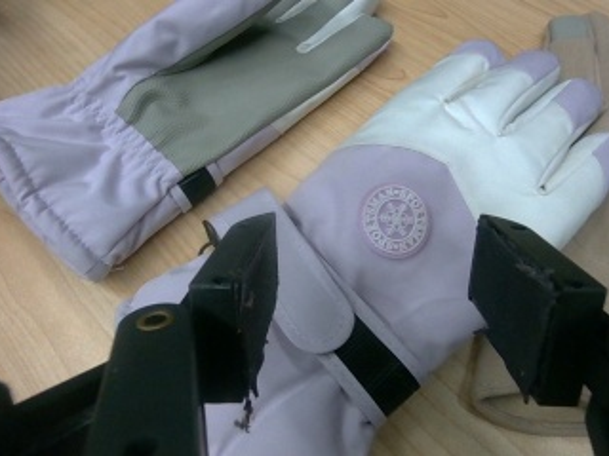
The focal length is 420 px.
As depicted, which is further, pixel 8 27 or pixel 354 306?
pixel 8 27

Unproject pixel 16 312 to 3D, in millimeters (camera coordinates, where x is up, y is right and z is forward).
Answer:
(-39, -134, 202)

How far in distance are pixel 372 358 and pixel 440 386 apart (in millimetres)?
47

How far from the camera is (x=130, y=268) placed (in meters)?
0.207

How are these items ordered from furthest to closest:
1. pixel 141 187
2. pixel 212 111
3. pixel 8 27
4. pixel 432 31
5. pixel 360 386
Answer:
pixel 8 27 → pixel 432 31 → pixel 212 111 → pixel 141 187 → pixel 360 386

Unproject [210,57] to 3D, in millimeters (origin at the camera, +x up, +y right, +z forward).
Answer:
(95, -52, 234)

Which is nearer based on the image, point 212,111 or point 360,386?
point 360,386

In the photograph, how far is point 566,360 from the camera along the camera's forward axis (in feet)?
0.223

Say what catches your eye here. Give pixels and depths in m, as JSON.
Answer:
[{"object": "lilac-and-white glove", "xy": [427, 181], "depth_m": 0.165}]

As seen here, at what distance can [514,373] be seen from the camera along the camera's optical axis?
78 millimetres

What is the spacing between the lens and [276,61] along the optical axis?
0.232 metres

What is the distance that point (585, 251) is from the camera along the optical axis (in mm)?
178

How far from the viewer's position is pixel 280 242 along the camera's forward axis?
157mm

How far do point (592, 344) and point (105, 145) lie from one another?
8.30 inches

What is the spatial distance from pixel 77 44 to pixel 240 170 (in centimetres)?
16.2

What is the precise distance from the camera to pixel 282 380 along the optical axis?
0.145 m

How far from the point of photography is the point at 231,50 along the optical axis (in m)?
0.237
